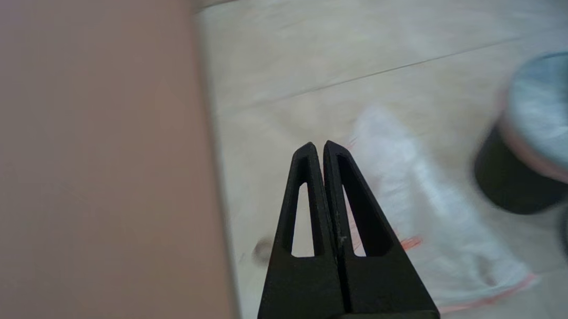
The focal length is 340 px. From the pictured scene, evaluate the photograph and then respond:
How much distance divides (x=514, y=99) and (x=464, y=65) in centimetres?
47.8

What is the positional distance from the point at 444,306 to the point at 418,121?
490mm

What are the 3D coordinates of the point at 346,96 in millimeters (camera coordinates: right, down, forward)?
(181, -185, 1012)

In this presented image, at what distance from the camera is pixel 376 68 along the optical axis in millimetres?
1042

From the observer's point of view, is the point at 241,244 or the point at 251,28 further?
the point at 251,28

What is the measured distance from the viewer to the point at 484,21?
106.6 centimetres

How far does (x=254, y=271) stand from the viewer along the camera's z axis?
78.7 cm

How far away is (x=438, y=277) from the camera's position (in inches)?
25.05

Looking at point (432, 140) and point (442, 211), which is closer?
point (442, 211)

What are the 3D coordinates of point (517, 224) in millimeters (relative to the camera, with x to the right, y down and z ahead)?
(529, 148, 765)

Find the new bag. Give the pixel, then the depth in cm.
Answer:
(427, 222), 63.9 cm

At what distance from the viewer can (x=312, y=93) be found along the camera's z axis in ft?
3.363

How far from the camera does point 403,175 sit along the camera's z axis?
66.8 cm

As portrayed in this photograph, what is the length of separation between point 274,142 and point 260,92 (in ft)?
0.570

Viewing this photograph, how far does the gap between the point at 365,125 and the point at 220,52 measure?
614mm

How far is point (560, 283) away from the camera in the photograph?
689 mm

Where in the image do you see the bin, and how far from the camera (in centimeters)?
(511, 186), 69.7 centimeters

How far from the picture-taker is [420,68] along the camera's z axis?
1.032 metres

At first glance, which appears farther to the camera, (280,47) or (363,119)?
(280,47)
